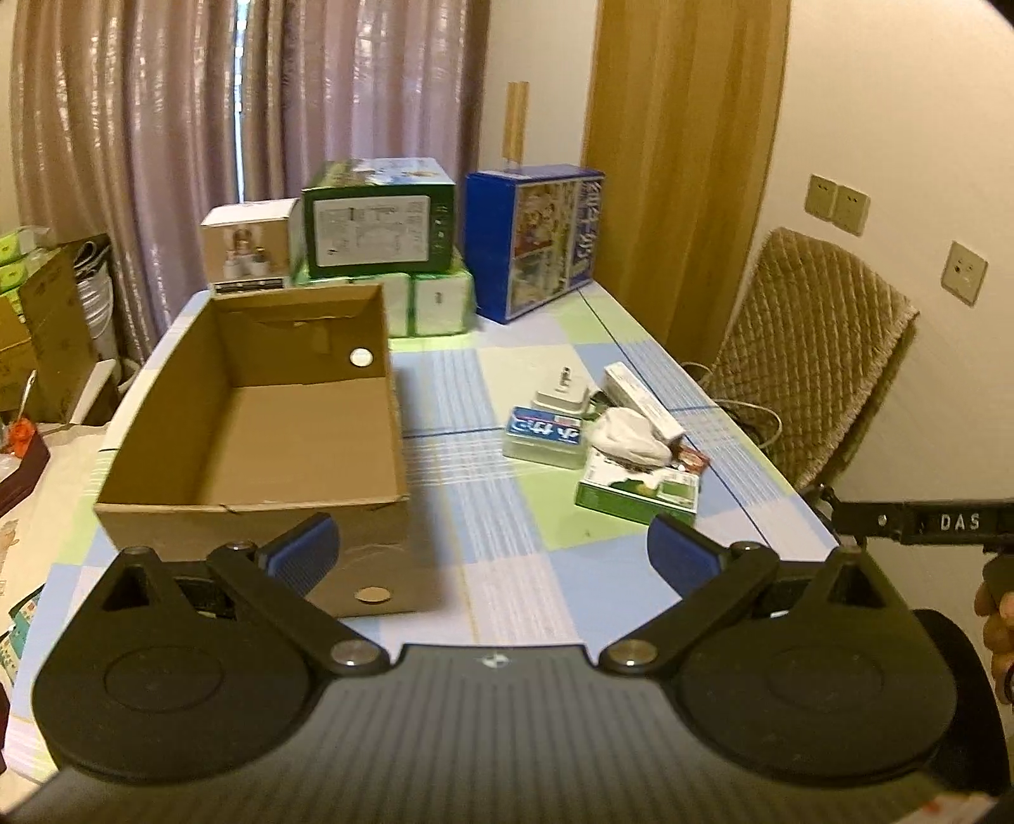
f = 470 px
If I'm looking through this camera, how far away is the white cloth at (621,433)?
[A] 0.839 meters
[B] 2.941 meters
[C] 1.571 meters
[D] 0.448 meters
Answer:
D
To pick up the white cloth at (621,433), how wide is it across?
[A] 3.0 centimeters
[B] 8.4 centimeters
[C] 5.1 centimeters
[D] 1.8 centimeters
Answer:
B
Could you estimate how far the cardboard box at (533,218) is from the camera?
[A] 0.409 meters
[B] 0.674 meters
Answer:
B
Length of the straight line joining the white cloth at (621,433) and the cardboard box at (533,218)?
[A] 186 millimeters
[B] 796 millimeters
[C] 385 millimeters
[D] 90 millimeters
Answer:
C
